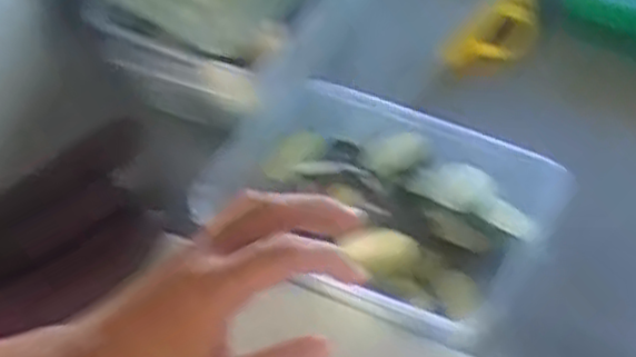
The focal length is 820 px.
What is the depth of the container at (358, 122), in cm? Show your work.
Opposite edges: (224, 148), (529, 275)
Actual size: about 23.0 cm
Size in pixels = sqrt((529 - 224)^2 + (275 - 148)^2) = 330 px
Depth = focal length * actual size / size in pixels = 820 * 23.0 / 330 = 57.2 cm
